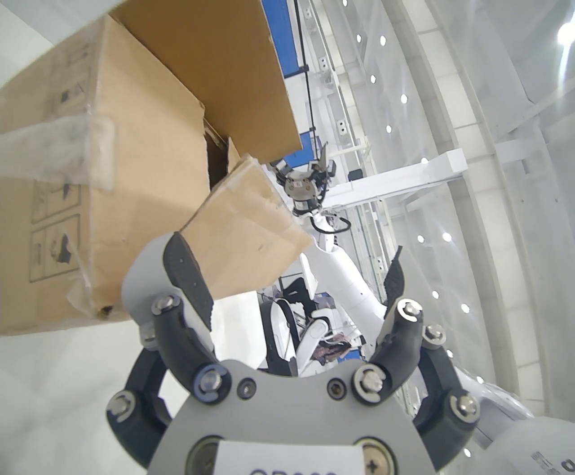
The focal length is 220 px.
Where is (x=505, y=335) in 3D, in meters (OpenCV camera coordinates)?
(6.464, 2.985, 6.042)

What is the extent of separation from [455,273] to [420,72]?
23.698 feet

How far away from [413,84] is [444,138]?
7.068 feet

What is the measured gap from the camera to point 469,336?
7.519m

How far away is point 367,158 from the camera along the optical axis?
8922mm

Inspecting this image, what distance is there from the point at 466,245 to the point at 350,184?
179.03 inches

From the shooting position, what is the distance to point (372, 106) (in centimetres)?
863.2

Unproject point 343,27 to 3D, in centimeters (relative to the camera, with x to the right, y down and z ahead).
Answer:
(187.7, -802.9, 772.5)

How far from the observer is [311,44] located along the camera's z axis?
723.5cm

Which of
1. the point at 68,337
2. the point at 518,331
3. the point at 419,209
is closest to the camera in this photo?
the point at 68,337

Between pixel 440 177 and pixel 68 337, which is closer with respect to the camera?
pixel 68 337

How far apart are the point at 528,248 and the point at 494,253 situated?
853 mm

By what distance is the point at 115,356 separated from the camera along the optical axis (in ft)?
0.839

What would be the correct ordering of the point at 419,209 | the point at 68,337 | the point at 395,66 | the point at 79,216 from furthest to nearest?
1. the point at 419,209
2. the point at 395,66
3. the point at 68,337
4. the point at 79,216

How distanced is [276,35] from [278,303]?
275.4 centimetres

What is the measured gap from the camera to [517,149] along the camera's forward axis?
5499 mm

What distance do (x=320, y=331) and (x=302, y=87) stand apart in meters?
3.053

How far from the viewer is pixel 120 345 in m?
0.265

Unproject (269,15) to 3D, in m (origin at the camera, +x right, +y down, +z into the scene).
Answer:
(-0.232, -2.099, 1.895)

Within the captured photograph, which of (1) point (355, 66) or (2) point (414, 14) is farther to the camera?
(1) point (355, 66)

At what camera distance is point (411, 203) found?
915.9 cm

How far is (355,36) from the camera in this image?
7771 mm
